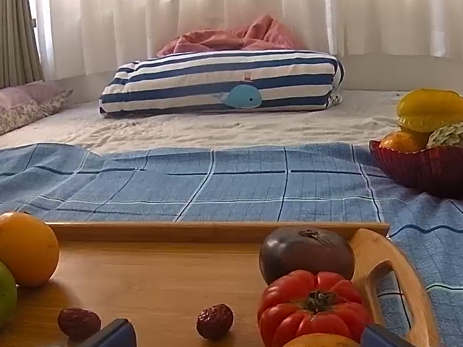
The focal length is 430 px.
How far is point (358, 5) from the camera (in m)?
1.469
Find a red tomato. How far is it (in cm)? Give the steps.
Location: (300, 304)
Edges: (257, 314), (362, 301)
Apparent size = √((362 − 257)² + (314 − 301)²) = 106 px
Physical size ≈ 6.0 cm
Depth = focal length × physical size / apparent size = 430 × 6.0 / 106 = 24.3 cm
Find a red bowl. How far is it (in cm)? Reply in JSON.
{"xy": [439, 170], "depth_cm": 48.5}
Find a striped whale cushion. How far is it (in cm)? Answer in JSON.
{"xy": [278, 78], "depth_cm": 109.2}
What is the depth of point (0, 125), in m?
1.252
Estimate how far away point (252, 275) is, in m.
0.330
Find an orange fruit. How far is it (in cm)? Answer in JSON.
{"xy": [22, 242], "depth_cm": 29.0}
